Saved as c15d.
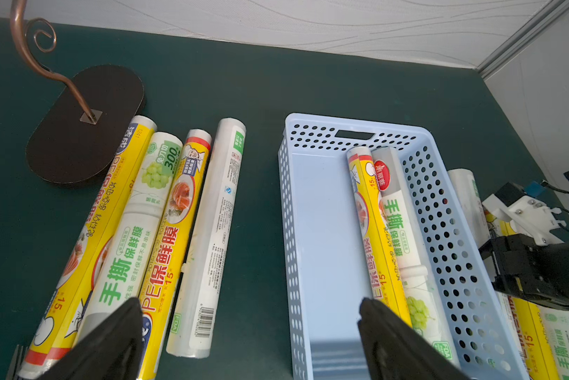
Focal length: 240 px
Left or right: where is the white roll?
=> Left
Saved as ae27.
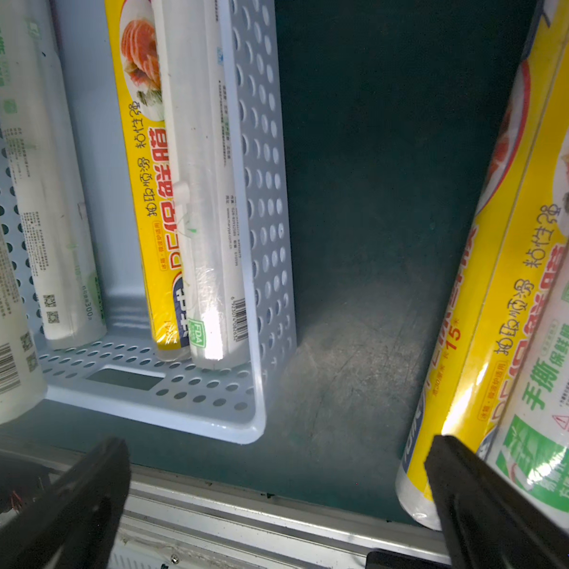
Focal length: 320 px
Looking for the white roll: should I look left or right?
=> Left
